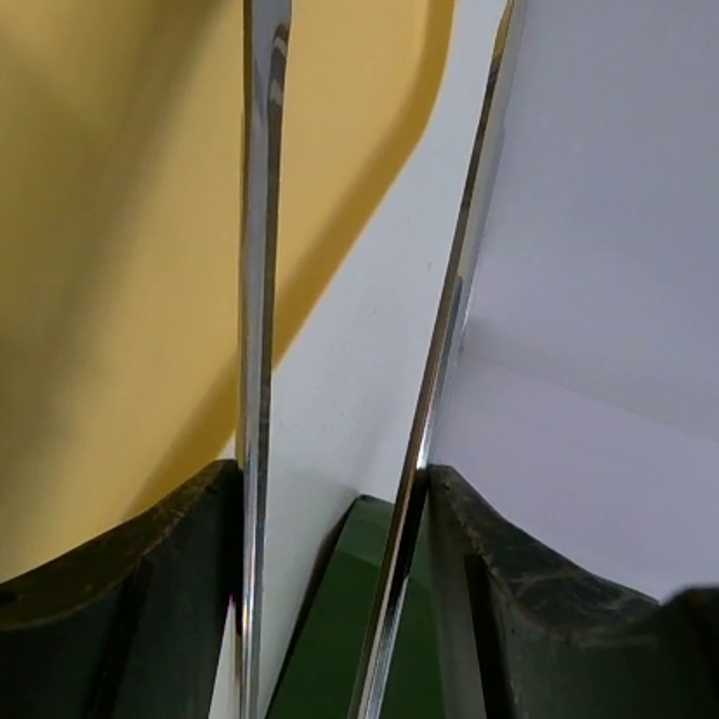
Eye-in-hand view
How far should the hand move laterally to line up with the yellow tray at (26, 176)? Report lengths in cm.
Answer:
4.9 centimeters to the left
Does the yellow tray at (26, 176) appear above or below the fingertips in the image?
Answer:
above
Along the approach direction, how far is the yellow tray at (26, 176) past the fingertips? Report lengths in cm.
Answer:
1.8 centimeters
